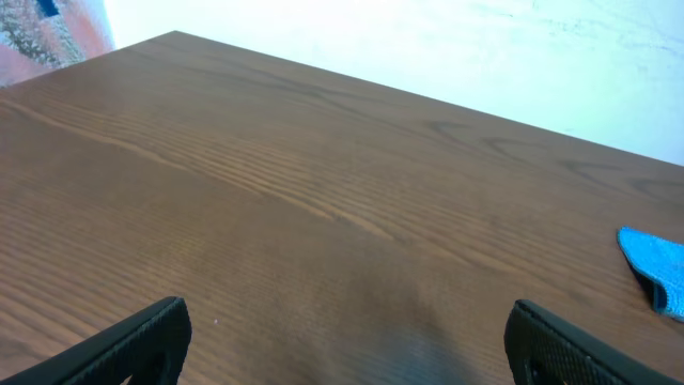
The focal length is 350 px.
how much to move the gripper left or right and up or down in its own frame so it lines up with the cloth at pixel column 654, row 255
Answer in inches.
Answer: right 12.5, then down 5.5
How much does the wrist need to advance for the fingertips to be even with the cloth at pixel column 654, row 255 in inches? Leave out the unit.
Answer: 8.6
